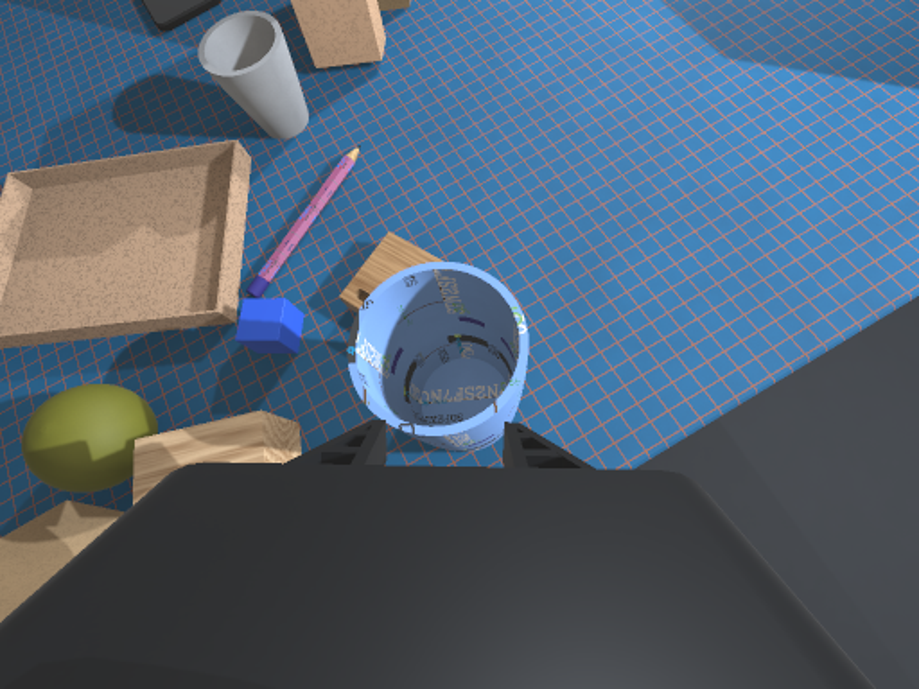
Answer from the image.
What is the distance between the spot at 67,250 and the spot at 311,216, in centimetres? 21.1
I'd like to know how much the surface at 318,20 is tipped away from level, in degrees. 78
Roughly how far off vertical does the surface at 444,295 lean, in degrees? 1
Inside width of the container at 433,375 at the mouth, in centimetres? 6.8
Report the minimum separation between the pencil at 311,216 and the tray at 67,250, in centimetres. 1.0
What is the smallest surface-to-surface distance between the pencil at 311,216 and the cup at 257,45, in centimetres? 5.4
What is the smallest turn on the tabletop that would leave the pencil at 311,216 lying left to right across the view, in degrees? 60
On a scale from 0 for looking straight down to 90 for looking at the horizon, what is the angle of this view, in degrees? 19
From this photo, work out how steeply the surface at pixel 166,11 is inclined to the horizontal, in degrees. 1
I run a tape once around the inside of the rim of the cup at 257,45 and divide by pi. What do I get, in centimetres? 5.4
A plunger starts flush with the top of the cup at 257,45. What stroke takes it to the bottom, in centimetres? 6.7
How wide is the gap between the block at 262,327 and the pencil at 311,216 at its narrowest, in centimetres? 1.3
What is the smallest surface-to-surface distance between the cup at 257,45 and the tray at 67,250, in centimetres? 2.2
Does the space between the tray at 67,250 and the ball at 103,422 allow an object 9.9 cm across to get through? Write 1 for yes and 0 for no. 0
